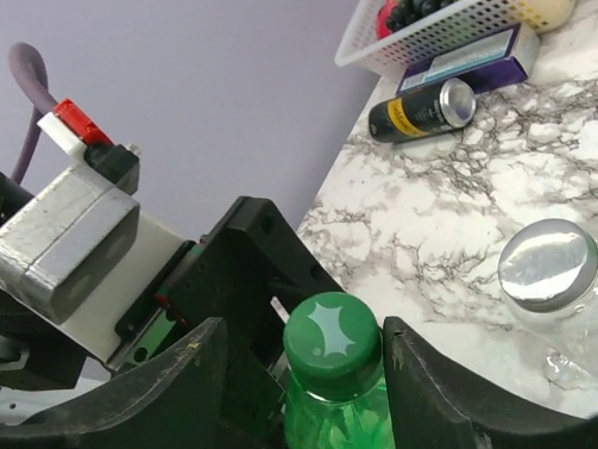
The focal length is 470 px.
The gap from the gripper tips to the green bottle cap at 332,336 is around 13mm.
